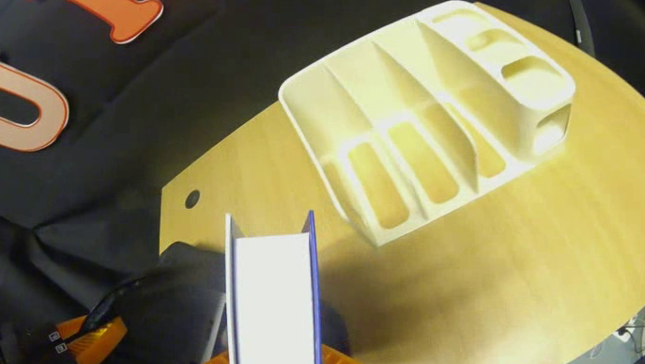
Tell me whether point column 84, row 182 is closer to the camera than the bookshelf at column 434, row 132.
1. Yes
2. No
2.
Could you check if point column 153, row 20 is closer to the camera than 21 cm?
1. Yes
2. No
2.
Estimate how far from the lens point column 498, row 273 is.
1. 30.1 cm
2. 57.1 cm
1.
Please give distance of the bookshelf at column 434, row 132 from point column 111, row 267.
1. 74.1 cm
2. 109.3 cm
2.
